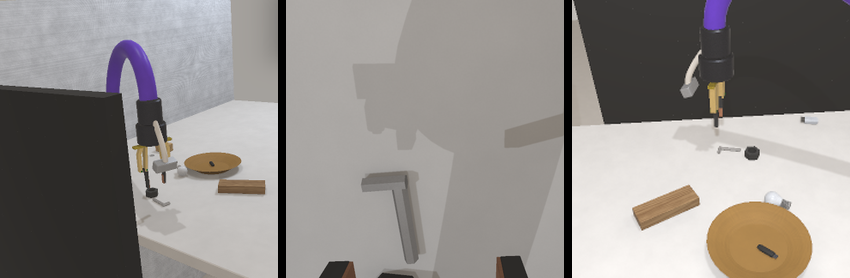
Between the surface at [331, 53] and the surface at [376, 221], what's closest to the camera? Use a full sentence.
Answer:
Of the surface at [331, 53] and the surface at [376, 221], the one in front from the camera's view is the surface at [331, 53].
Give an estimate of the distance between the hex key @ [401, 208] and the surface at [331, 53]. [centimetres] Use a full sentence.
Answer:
Taking depth into account, the hex key @ [401, 208] and the surface at [331, 53] are 8.2 cm apart.
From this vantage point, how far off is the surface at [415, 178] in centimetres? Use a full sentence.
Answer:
The surface at [415, 178] appears at a camera distance of 15.1 cm.
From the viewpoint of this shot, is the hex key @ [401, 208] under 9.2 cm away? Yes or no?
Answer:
no
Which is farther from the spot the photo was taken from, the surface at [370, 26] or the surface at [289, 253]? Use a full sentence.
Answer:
Checking the surface at [370, 26] against the surface at [289, 253], the farther from the camera turns out to be the surface at [289, 253].
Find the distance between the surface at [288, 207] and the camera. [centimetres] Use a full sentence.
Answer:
Measured from the camera, the surface at [288, 207] is 16.5 cm away.
